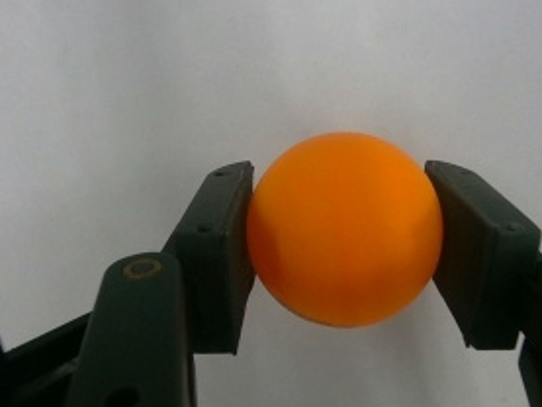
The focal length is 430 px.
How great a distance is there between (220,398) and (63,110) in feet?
0.33

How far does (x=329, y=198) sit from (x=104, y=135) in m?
0.08

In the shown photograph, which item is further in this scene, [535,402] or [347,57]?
[347,57]

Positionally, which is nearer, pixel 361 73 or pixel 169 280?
pixel 169 280

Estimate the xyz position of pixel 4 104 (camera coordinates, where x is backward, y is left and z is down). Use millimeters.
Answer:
(-139, 82, -31)

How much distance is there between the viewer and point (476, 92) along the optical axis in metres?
0.12

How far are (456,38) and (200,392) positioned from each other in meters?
0.13

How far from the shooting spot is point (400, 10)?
0.12 meters

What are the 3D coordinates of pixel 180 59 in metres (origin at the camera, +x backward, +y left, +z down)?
(-0.132, 0.027, -0.044)

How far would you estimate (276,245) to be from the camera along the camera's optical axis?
0.288ft

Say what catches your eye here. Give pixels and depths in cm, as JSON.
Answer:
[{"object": "desk", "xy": [42, 89], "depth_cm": 13.8}, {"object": "orange ball", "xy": [343, 226], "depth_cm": 8.3}]

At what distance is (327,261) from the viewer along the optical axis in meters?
0.08

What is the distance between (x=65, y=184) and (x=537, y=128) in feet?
0.47

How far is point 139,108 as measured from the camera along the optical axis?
0.13 m

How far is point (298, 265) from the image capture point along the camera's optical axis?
8.5 centimetres

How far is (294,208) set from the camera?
0.09m

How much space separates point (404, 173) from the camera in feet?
0.29
